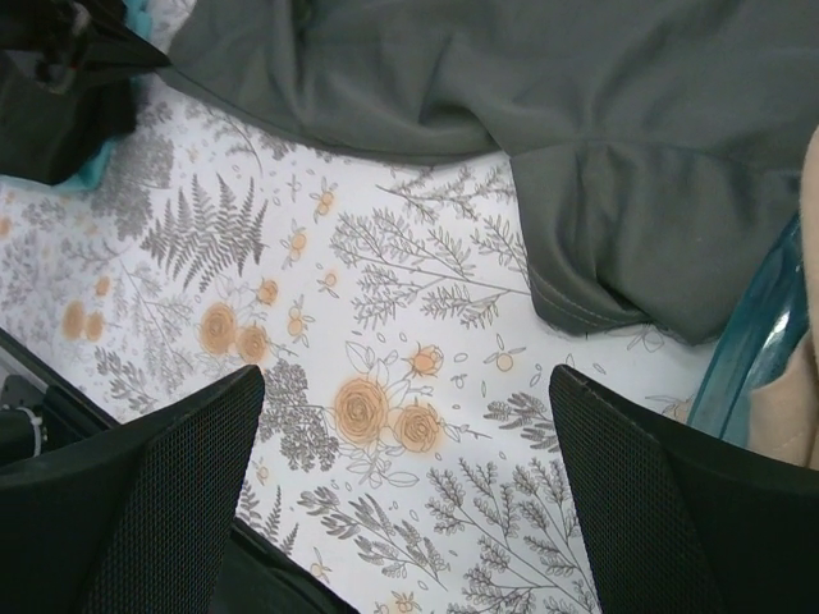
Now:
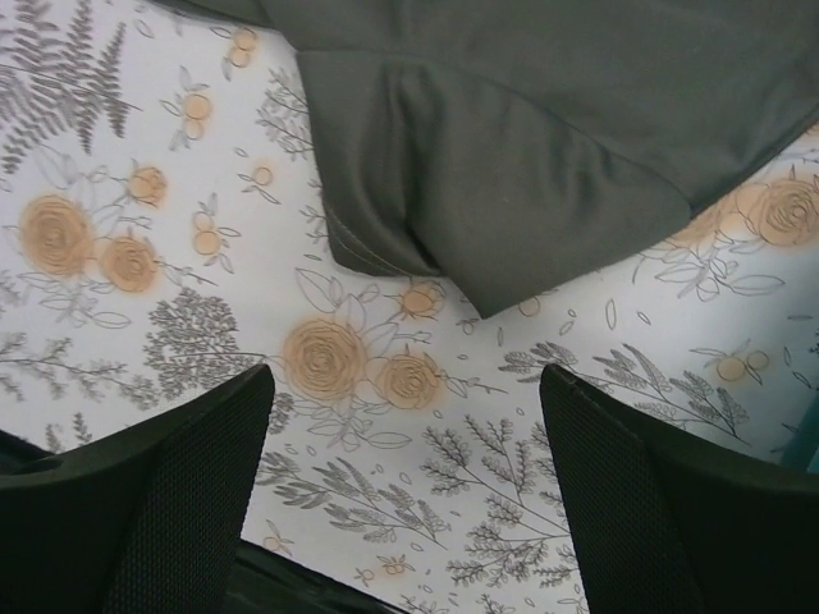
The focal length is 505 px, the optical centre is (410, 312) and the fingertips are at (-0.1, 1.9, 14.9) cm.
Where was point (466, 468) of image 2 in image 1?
[461, 508]
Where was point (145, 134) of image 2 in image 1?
[270, 261]
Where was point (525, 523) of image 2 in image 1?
[513, 569]
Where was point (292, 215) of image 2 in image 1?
[345, 304]
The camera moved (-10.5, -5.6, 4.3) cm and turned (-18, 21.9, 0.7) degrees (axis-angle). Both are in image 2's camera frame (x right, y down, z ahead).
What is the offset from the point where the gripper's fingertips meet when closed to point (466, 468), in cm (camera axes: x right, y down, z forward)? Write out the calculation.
Match in image 1: (461, 508)
Lens distortion: small
Corrected for the turn = (461, 508) rotated by (18, -21.9, -0.7) degrees = (267, 343)
Disparity in x = 267 - 466 = -199 px
Pixels from centre = 267 - 410 = -143 px
Depth = (focal length × move right - pixels from centre × move ahead) / disparity = (505 × (-10.5) - (-143) × 4.3) / (-199) = (-5302.5 - (-614.9)) / (-199) = -4687.6 / (-199) = 23.6 cm
Right of the camera = (x - centre x) × depth / focal length = (466 - 410) × 23.6 / 505 = 2.6 cm
Down from the camera = (y - centre y) × depth / focal length = (468 - 312) × 23.6 / 505 = 7.3 cm
Offset = (right, down, depth) - fingertips = (2.6, 7.3, 23.6) - (-0.1, 1.9, 14.9) = (2.7, 5.4, 8.7) cm
Would closing now pinch that exact spot? no
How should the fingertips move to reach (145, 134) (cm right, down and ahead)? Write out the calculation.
Match in image 1: (270, 261)
Lens distortion: small
Corrected for the turn = (270, 261) rotated by (18, -21.9, -0.7) degrees = (-9, 58)
Disparity in x = -9 - 145 = -154 px
Pixels from centre = -9 - 410 = -419 px
Depth = (focal length × move right - pixels from centre × move ahead) / disparity = (505 × (-10.5) - (-419) × 4.3) / (-154) = (-5302.5 - (-1801.7)) / (-154) = -3500.8 / (-154) = 22.7 cm
Right of the camera ≈ -12.1 cm
Down from the camera ≈ -8.1 cm
Offset = (right, down, depth) - fingertips = (-12.1, -8.1, 22.7) - (-0.1, 1.9, 14.9) = (-12.0, -10.0, 7.8) cm
Would closing now pinch that exact spot? no
